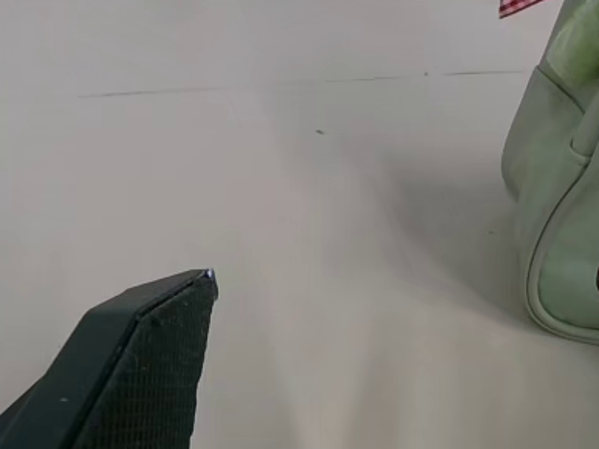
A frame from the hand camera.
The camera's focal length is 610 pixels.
Question: Which is more close to camera, pixel (527, 140) or pixel (352, 425)?
Answer: pixel (352, 425)

Question: camera to pixel (567, 202) distance pls
Answer: 20.1 cm

Question: From where this photo was taken, how far away is pixel (163, 394)?
Answer: 8.0 cm

Question: nearer the camera? pixel (557, 71) or pixel (353, 420)
Answer: pixel (353, 420)

Question: How far into the scene is pixel (328, 310), counting from the camera?
Answer: 22.2 cm

